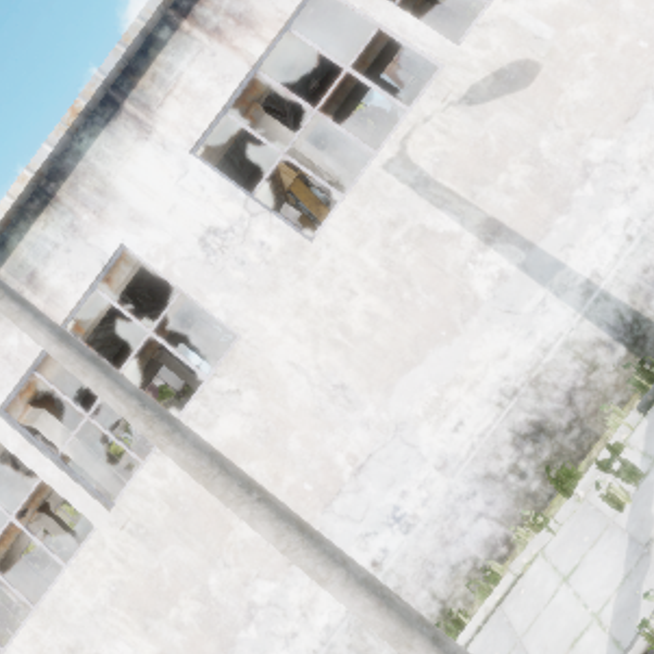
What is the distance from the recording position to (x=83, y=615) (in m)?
12.1

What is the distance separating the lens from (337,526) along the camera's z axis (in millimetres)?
12088

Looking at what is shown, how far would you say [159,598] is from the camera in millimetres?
12104

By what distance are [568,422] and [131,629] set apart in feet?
25.9

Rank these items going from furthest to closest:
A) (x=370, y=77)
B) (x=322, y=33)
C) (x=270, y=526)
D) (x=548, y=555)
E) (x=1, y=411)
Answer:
(x=370, y=77) → (x=322, y=33) → (x=1, y=411) → (x=548, y=555) → (x=270, y=526)

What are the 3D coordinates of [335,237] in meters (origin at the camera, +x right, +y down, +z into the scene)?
(0.07, -1.55, 11.74)

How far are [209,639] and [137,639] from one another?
1215mm

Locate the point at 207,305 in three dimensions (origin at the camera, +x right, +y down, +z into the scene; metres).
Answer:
(-2.10, -0.41, 11.77)

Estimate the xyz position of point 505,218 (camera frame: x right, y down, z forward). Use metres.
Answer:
(2.79, -1.85, 11.79)

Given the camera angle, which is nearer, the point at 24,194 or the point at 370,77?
the point at 24,194

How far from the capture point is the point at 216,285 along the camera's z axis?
11.8 meters

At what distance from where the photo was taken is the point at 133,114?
11496 mm

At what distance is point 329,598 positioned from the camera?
12.2m

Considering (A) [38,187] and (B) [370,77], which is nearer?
(A) [38,187]

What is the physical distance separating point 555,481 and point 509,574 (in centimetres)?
155

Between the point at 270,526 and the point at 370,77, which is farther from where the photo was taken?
the point at 370,77

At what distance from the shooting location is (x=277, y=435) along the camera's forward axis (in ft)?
39.2

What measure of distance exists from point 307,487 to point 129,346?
65.4 feet

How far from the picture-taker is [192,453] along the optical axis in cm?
732

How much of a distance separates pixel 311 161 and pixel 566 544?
8.19 meters

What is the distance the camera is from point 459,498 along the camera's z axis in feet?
39.7

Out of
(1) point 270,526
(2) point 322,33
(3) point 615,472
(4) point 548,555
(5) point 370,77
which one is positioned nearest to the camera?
(1) point 270,526

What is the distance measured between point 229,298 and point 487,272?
424 centimetres
